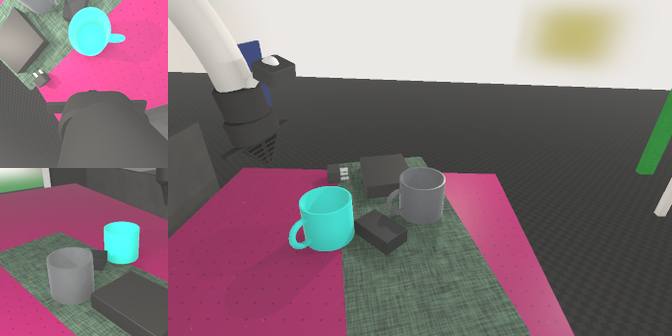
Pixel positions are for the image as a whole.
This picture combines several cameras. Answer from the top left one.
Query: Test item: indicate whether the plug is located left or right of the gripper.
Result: left
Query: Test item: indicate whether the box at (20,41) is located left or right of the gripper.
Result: left
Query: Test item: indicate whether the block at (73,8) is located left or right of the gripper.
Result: left
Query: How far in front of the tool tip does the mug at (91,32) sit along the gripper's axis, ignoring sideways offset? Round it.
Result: 5 inches
